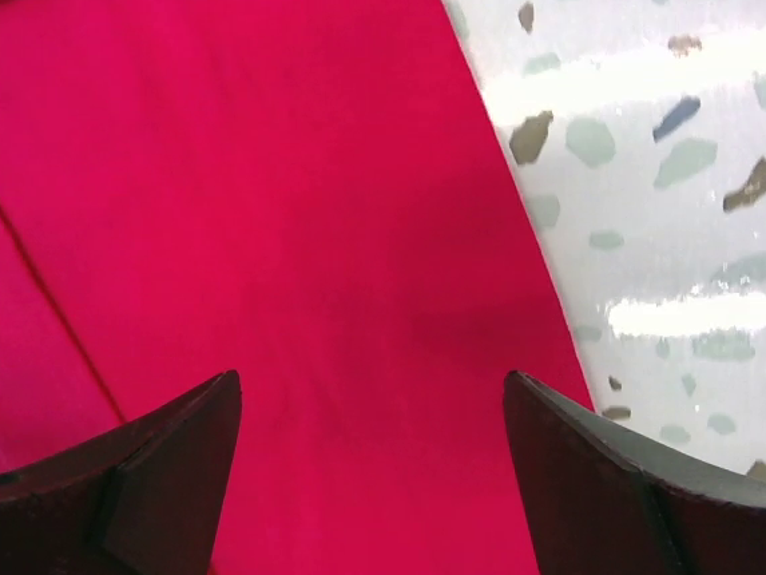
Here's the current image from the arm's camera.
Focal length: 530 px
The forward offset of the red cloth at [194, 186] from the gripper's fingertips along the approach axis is 10.6 cm.
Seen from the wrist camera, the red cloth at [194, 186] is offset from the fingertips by 7.6 cm left.
